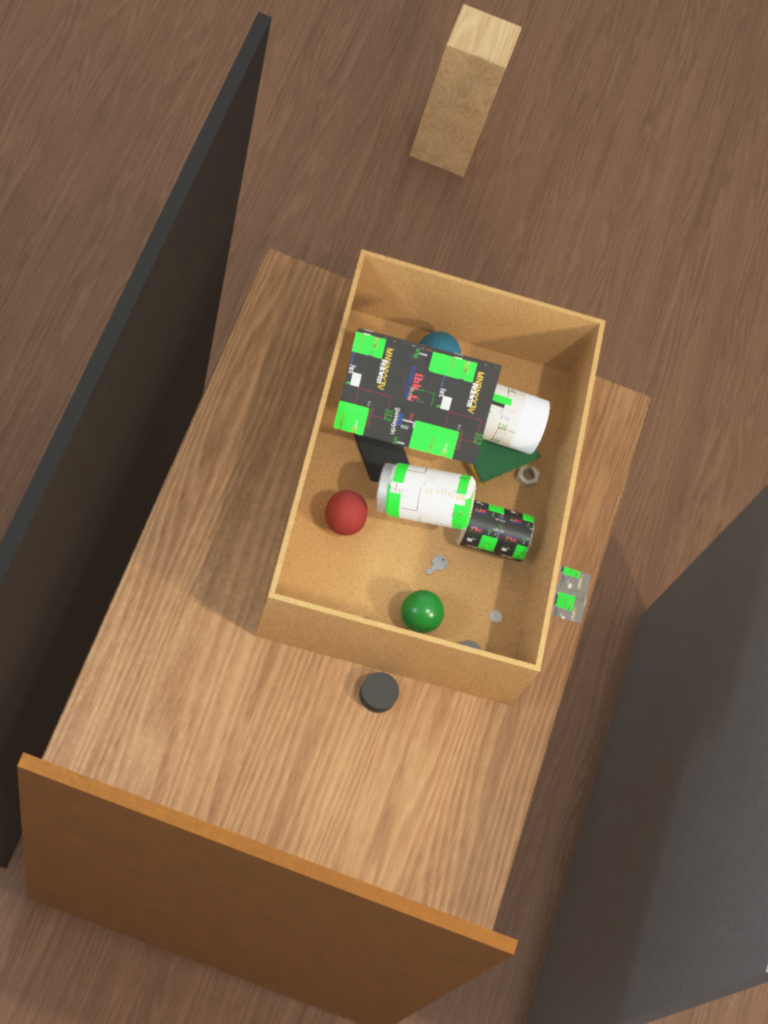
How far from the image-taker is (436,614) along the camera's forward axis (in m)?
2.46

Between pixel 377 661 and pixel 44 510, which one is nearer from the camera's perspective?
pixel 44 510

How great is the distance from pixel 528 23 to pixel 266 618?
225.9cm

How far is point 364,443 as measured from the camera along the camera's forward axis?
2608mm

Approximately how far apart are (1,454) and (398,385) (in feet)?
4.02

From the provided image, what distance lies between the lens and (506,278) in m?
3.79

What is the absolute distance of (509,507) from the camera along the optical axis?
2619mm

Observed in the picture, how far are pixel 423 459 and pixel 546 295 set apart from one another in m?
1.27

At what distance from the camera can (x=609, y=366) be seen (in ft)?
12.29

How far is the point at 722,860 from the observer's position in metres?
2.34

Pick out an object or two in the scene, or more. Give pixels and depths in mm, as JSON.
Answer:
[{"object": "jar", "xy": [426, 495], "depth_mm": 2452}, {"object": "nut", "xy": [527, 470], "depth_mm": 2642}]

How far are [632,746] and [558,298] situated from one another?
1.15 meters

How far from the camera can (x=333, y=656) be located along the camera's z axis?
2.46 m

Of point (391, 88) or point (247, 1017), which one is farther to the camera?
point (391, 88)

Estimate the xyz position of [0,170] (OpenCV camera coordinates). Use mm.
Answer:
(-852, -758, 3654)

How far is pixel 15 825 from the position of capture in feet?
9.63

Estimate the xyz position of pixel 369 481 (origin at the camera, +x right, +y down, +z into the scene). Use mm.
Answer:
(-23, -48, 2592)

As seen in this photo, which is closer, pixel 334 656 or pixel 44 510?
pixel 44 510
